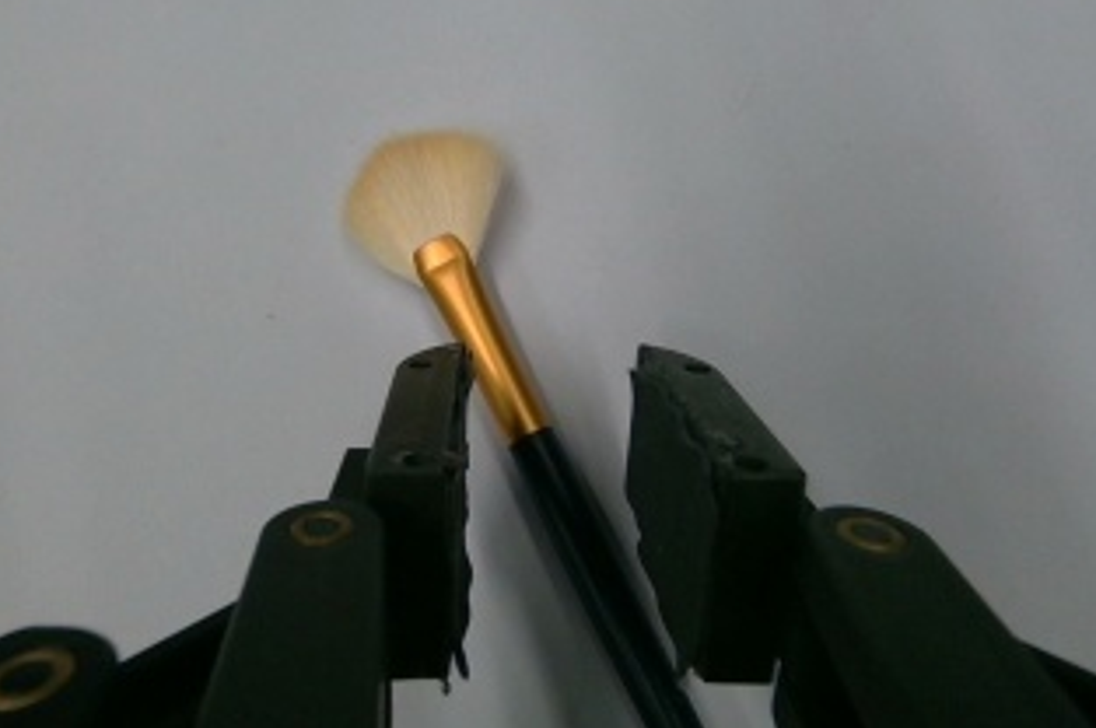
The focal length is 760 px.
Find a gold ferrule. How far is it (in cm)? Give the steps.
Position in the image: (442, 260)
Endpoints: (430, 240), (531, 428)
Apparent size = √((531 − 430)² + (428 − 240)²) = 213 px
Physical size ≈ 3.4 cm
Depth = focal length × physical size ÷ apparent size = 760 × 3.4 ÷ 213 = 12.1 cm
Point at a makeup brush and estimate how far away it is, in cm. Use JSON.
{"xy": [421, 197], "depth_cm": 12.4}
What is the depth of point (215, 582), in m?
0.120
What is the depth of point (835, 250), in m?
0.127
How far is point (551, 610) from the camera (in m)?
0.115
